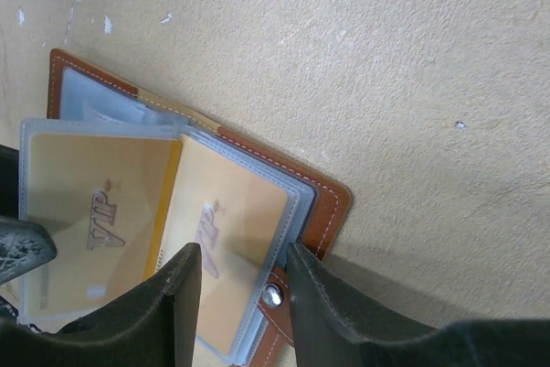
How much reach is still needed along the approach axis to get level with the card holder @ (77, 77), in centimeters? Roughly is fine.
About 9 centimeters along the axis.
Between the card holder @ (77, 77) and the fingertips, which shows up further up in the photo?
The card holder @ (77, 77) is further up in the photo.
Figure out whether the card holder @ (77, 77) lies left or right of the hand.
Hmm, left.
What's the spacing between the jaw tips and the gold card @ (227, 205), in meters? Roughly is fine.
Roughly 0.02 meters.
